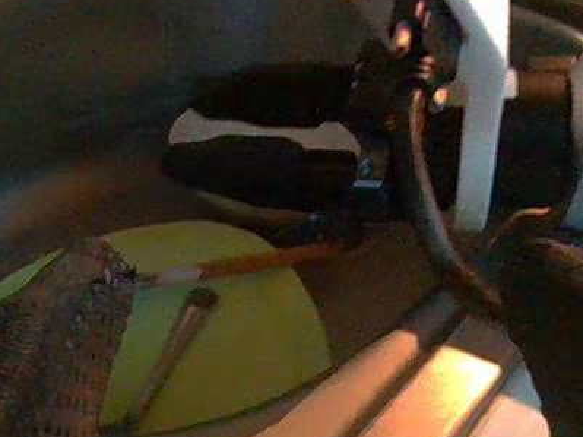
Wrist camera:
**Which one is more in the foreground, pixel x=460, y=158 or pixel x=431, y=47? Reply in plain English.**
It's pixel x=431, y=47.

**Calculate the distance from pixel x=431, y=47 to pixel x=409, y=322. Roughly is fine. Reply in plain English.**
roughly 8 centimeters

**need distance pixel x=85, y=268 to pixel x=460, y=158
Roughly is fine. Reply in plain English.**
approx 14 centimeters

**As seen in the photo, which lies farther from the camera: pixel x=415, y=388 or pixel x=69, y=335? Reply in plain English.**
I think pixel x=415, y=388.

